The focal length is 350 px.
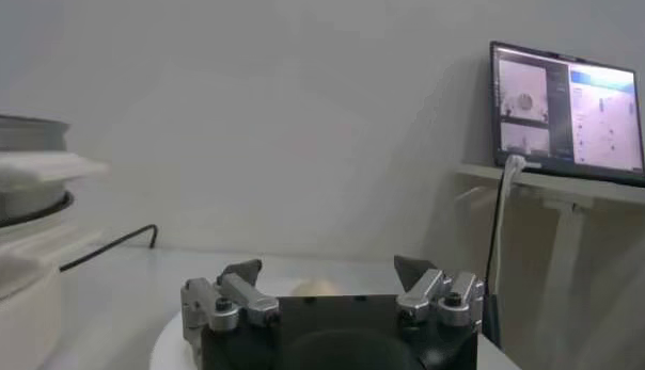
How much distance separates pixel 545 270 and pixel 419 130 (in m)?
0.374

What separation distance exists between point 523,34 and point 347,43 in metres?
0.392

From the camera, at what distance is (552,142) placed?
2.297ft

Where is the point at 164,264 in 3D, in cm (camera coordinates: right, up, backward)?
(-26.4, -13.4, -58.4)

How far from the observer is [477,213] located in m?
0.785

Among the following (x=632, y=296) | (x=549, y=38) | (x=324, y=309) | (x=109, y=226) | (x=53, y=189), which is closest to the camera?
(x=324, y=309)

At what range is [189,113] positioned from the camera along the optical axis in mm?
631

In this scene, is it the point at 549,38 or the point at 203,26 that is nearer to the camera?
the point at 203,26

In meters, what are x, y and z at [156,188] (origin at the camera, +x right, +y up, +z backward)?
(-0.304, -0.006, -0.639)

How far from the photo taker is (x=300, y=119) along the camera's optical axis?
0.674 metres

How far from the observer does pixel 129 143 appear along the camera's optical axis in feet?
2.029

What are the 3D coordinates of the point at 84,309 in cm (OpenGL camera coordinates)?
(-28.9, -15.2, -42.0)

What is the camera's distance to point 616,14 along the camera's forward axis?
0.790 m

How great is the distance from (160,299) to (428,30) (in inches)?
26.50

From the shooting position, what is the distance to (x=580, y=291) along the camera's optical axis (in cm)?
58.5

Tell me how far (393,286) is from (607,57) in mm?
727

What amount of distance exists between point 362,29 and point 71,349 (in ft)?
2.151

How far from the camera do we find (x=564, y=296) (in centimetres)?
60.1

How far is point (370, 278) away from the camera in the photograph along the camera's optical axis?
64.6 cm

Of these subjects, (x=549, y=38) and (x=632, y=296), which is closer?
(x=632, y=296)

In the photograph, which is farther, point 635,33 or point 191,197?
point 635,33

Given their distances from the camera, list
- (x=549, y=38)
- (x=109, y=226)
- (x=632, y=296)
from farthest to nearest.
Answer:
(x=549, y=38) > (x=109, y=226) > (x=632, y=296)

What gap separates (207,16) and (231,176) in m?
0.284
